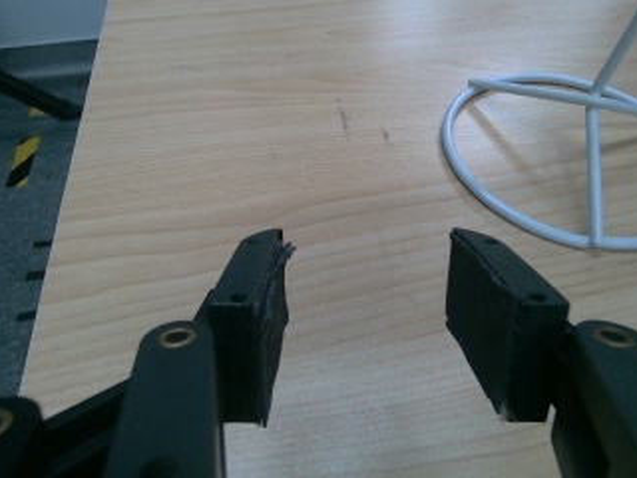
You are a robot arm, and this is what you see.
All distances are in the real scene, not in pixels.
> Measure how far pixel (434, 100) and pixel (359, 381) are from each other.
180 millimeters
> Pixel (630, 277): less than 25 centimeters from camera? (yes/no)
Yes
